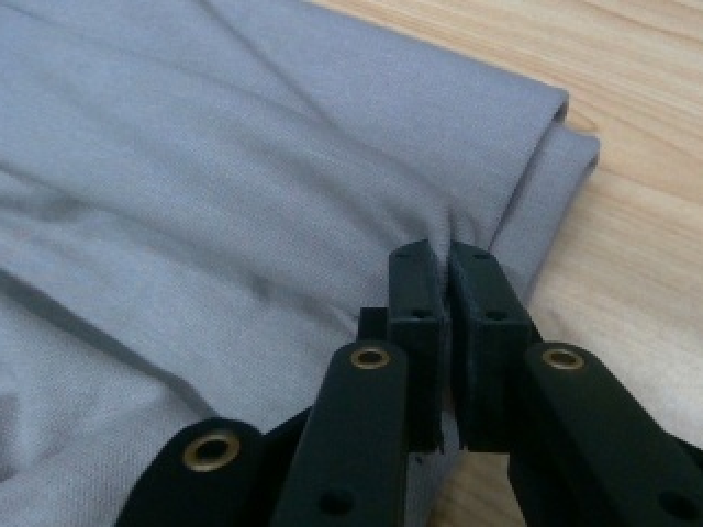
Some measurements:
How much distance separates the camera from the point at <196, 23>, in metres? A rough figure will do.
0.16m

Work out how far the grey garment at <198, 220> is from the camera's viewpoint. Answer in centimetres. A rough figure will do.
11cm

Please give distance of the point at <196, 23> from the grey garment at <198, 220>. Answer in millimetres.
90mm

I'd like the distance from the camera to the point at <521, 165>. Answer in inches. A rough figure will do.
4in

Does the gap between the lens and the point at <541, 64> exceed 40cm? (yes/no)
no

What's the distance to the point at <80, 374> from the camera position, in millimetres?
98mm

